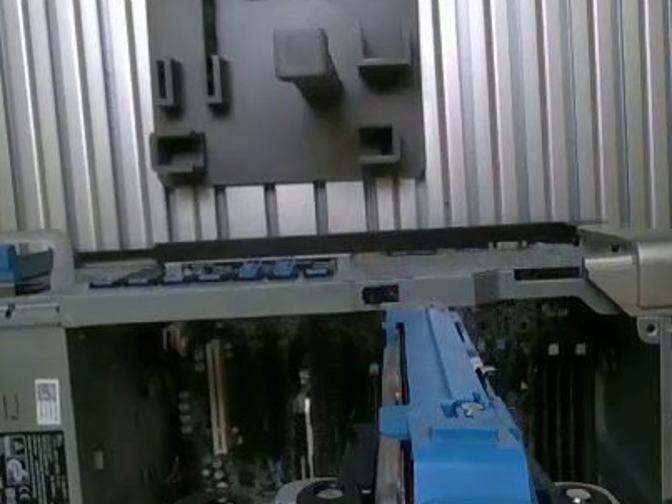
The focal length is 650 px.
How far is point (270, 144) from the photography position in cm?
50.8

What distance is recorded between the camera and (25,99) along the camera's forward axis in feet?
1.722

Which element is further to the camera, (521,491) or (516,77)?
(516,77)

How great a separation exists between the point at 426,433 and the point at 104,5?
501mm

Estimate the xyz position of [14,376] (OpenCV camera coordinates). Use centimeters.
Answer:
(-17.5, 6.8, 36.9)

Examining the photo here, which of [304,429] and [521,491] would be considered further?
[304,429]

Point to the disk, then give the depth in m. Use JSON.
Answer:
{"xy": [441, 391], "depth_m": 0.135}

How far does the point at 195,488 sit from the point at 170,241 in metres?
0.193

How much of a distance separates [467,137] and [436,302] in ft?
0.669

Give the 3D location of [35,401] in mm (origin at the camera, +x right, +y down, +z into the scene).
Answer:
(-164, 82, 370)

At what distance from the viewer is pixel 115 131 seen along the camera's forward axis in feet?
1.712

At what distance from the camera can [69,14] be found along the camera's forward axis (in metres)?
0.517

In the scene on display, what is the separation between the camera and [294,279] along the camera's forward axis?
0.368 metres

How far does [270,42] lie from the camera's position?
0.500 meters

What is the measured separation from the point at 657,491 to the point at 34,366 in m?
0.354

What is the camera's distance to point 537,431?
19.59 inches

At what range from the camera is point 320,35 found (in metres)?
0.365
